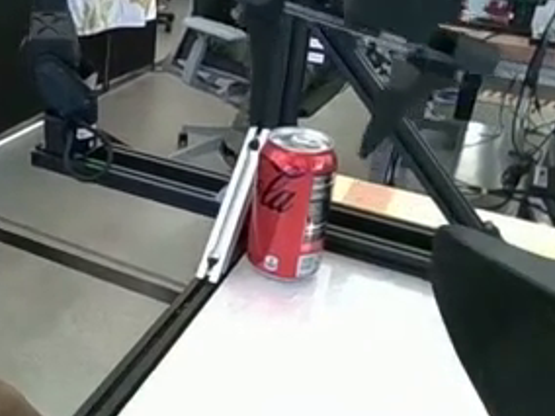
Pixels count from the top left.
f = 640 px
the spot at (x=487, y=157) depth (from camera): 2.982 m
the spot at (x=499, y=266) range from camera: 0.098 m
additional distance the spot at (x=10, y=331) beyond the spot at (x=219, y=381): 1.161 m
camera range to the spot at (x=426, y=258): 0.618 m
